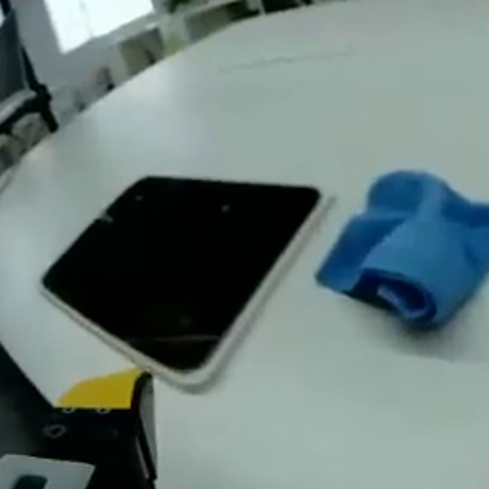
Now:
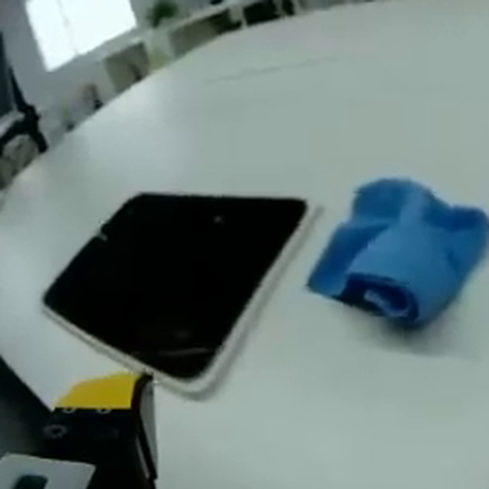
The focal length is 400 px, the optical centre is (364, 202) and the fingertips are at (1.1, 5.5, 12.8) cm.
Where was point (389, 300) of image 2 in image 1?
[405, 298]
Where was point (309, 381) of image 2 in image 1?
[315, 380]
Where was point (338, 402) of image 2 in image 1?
[344, 404]
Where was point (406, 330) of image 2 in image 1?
[421, 331]
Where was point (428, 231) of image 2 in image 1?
[446, 226]
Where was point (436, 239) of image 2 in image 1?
[454, 235]
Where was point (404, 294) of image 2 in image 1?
[422, 293]
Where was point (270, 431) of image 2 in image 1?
[271, 430]
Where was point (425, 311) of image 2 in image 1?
[442, 311]
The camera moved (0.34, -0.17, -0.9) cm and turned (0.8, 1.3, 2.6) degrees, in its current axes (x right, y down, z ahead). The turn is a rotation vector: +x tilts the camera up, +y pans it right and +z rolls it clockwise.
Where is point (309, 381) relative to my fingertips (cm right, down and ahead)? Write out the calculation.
Match in image 1: (315, 380)
Lens distortion: too large to triangulate
Depth ≈ 17.9 cm
Right of the camera ≈ -2.6 cm
Down from the camera ≈ 8.7 cm
From the fingertips = (right, down, depth) - fingertips = (-2.6, 8.7, 17.9) - (1.1, 5.5, 12.8) = (-3.7, 3.2, 5.1) cm
Between the fingers? no
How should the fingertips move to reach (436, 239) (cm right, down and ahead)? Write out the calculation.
Match in image 1: (454, 235)
Lens distortion: small
Corrected for the turn = (454, 235) rotated by (-0.8, -1.3, -2.6) degrees = (446, 237)
Parallax in x = 446 - 436 = 10 px
Pixels from centre = 446 - 364 = 82 px
Depth = (focal length · move right - pixels from centre · move ahead) / parallax = (400 · 0.34 - 82 · (-0.9)) / 10 = (136 - (-73.8)) / 10 = 209.8 / 10 = 21.0 cm
Right of the camera = (x - centre x) · depth / focal length = (436 - 364) · 21.0 / 400 = 3.8 cm
Down from the camera = (y - centre y) · depth / focal length = (239 - 202) · 21.0 / 400 = 1.9 cm
From the fingertips = (right, down, depth) - fingertips = (3.8, 1.9, 21.0) - (1.1, 5.5, 12.8) = (2.7, -3.6, 8.2) cm
Between the fingers? no
